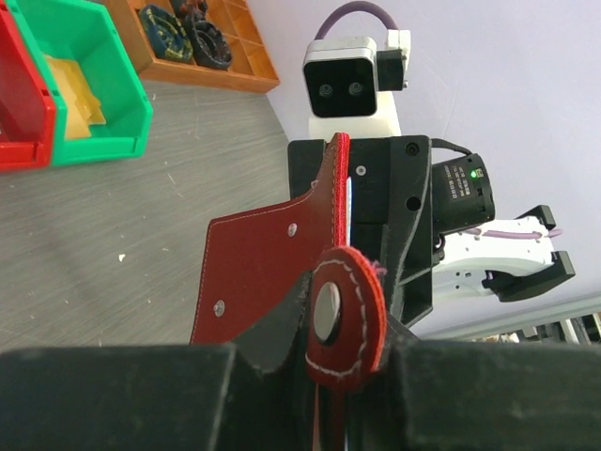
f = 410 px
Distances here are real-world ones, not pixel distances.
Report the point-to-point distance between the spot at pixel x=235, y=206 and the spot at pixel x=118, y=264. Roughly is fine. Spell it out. Twenty-five centimetres
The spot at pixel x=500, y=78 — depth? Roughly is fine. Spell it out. Seventy-three centimetres
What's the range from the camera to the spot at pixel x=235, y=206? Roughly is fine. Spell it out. Seventy-one centimetres
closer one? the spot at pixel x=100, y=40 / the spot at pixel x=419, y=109 The spot at pixel x=100, y=40
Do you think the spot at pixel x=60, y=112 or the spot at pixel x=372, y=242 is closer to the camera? The spot at pixel x=372, y=242
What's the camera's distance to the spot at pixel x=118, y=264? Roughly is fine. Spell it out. Fifty centimetres
